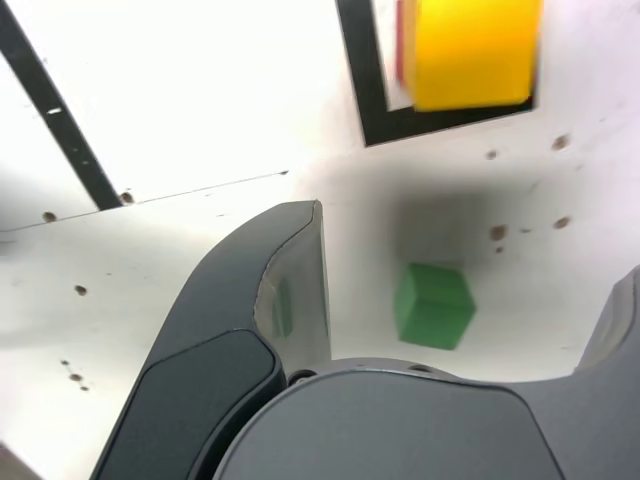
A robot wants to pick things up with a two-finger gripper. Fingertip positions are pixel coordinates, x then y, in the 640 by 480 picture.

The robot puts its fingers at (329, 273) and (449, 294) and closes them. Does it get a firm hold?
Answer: No

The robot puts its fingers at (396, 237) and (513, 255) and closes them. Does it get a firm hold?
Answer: No

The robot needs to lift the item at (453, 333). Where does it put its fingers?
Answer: [[371, 283], [482, 315]]

